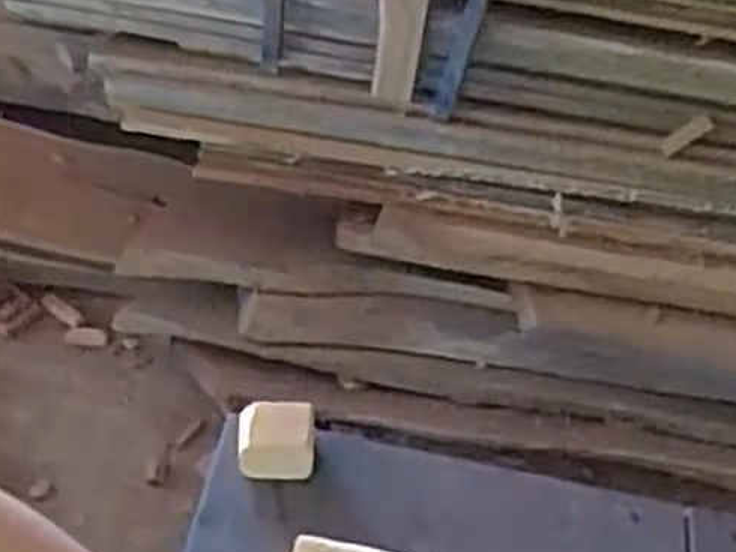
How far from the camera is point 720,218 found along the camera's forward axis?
4.959ft

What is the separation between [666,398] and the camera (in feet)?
5.076

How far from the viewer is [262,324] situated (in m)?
1.622

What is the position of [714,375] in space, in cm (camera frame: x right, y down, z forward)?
(48.3, 13.7, 153.5)

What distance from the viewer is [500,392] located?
156.7 cm

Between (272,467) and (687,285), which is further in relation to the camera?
(687,285)

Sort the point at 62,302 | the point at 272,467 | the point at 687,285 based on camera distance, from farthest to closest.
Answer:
the point at 62,302, the point at 687,285, the point at 272,467

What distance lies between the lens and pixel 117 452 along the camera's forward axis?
65.32 inches

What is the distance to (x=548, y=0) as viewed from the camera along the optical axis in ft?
5.048

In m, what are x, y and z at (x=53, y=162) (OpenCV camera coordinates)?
(-0.559, -0.202, 1.877)

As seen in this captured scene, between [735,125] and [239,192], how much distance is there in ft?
2.349

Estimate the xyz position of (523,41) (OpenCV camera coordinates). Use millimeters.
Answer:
(225, -343, 1547)

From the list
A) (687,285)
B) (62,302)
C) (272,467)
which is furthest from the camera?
(62,302)

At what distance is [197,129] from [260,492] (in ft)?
3.158

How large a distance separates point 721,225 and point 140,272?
86.4cm

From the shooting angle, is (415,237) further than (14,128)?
No

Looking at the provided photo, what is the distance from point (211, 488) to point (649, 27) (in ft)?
3.483

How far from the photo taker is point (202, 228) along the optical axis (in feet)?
5.338

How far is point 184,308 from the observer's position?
164.3 cm

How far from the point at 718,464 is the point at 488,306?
0.381 m

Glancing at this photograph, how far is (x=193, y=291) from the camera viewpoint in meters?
1.639

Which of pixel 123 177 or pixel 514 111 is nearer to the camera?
pixel 514 111

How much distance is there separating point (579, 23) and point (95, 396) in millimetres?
937
